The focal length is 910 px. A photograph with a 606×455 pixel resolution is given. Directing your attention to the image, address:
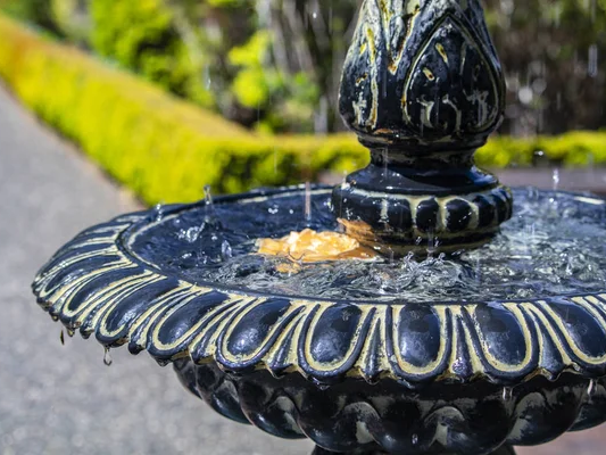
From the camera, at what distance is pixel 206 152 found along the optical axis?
680 centimetres

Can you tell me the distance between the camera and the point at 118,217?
95.4 inches

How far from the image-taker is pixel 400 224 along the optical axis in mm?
1921

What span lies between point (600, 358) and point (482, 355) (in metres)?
0.19

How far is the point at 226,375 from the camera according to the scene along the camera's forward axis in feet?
6.17

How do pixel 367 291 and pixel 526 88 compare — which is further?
pixel 526 88

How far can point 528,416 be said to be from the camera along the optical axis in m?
1.75

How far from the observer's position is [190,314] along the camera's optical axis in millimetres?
1600

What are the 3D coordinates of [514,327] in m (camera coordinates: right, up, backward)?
(0.34, -0.16, -1.49)

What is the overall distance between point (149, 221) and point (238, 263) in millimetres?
462

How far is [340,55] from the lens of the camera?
354 inches

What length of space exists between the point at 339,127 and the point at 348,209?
6975 mm

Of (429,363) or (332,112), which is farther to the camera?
(332,112)

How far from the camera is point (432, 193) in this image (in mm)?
1911

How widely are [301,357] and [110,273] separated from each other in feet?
1.66

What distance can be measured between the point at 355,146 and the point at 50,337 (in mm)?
2606

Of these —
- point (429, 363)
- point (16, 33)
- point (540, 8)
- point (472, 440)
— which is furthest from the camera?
point (16, 33)

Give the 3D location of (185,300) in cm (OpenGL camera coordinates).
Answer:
(-21, -13, -164)

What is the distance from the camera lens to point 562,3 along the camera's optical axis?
835 centimetres

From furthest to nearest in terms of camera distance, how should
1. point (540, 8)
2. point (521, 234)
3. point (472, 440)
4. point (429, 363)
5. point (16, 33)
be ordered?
1. point (16, 33)
2. point (540, 8)
3. point (521, 234)
4. point (472, 440)
5. point (429, 363)

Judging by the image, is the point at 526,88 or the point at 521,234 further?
the point at 526,88

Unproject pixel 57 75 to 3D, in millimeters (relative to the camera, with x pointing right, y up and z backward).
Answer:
(-3502, 2164, -12919)

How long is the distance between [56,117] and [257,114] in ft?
13.9
